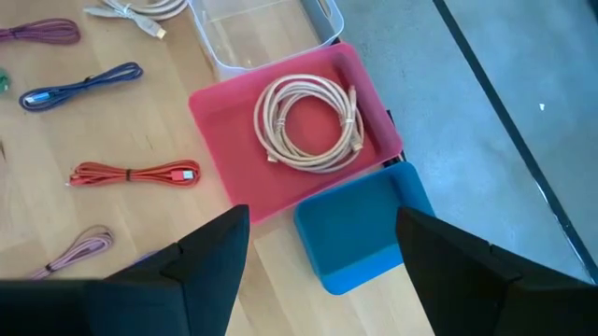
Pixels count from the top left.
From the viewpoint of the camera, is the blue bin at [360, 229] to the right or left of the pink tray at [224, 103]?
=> right
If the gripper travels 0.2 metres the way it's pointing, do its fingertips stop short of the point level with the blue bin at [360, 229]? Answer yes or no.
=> Yes.
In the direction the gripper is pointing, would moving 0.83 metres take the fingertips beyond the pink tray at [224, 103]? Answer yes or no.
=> Yes.
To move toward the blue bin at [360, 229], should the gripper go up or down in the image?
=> down
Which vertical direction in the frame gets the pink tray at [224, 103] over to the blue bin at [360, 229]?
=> down
